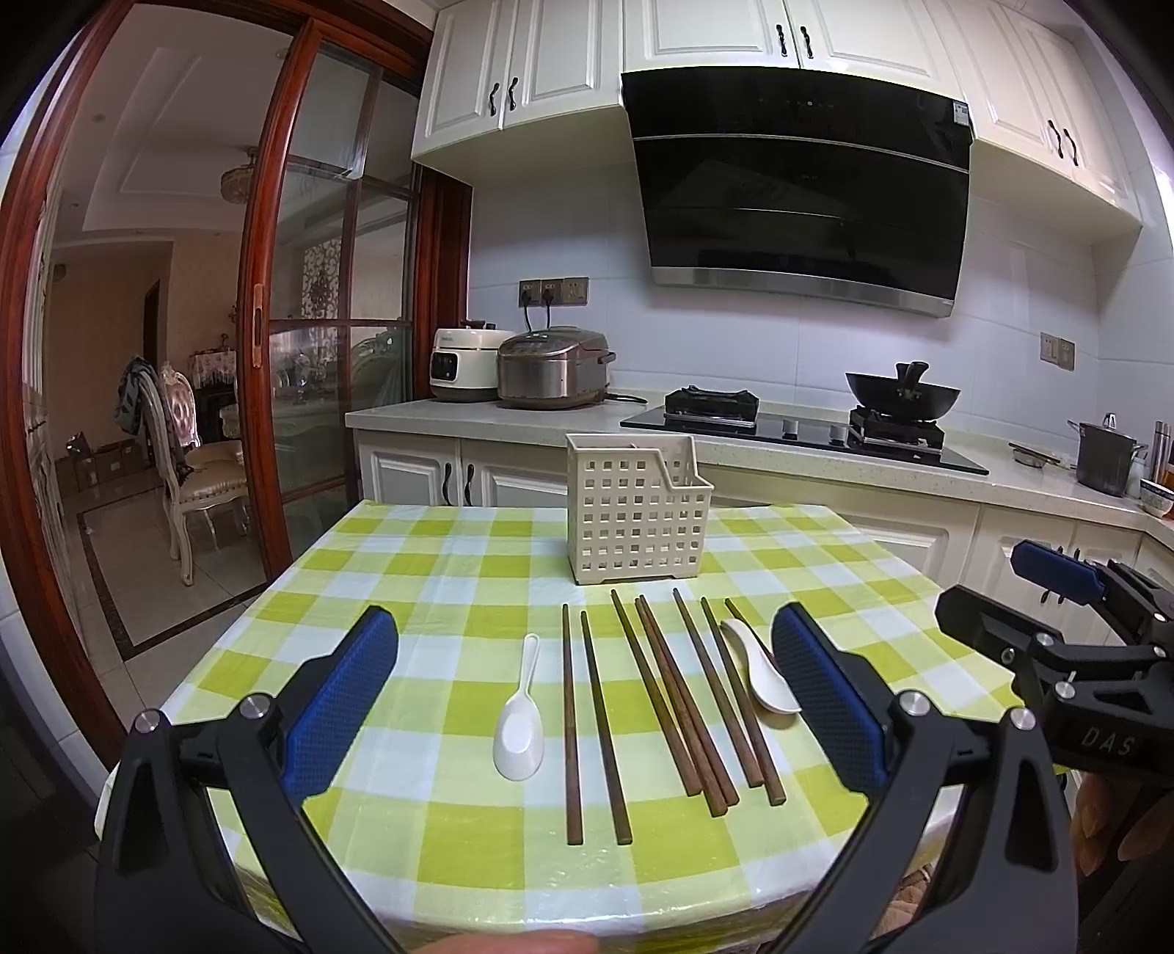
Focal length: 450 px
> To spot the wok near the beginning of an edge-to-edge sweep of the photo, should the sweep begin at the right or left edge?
right
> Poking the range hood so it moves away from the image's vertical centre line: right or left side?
left
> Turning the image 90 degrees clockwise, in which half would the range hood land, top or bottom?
bottom
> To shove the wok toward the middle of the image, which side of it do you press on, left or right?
right
